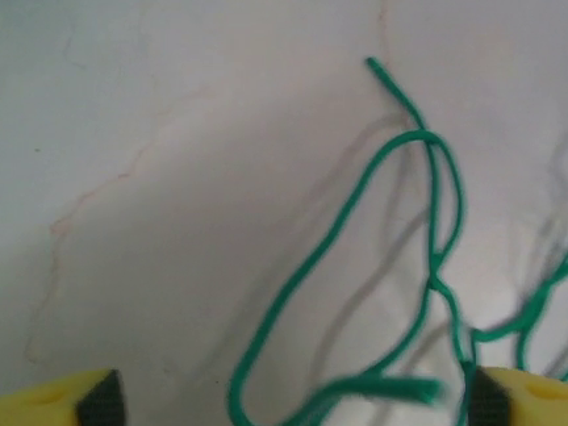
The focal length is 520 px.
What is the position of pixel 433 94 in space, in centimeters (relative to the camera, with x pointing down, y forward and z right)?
(-4.0, 17.3, 5.0)

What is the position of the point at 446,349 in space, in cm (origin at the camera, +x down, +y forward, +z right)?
(4.0, 15.2, 4.8)

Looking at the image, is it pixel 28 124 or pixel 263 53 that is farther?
pixel 263 53

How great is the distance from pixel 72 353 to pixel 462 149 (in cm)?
13.2

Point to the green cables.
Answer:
[320, 268]

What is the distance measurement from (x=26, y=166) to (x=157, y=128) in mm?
32

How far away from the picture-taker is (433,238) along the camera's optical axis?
159 millimetres

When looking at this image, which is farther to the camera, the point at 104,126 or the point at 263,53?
the point at 263,53

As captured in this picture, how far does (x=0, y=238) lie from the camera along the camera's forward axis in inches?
4.47

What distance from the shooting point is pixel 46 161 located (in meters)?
0.12

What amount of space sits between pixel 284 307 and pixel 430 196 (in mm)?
61

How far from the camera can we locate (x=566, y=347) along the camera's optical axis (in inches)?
6.68

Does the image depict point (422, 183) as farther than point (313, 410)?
Yes

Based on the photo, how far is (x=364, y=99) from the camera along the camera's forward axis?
161 millimetres

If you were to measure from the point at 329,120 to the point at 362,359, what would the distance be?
0.07 m

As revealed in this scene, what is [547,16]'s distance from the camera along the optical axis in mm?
207

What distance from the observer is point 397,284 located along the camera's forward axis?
150mm

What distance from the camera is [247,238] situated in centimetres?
13.6
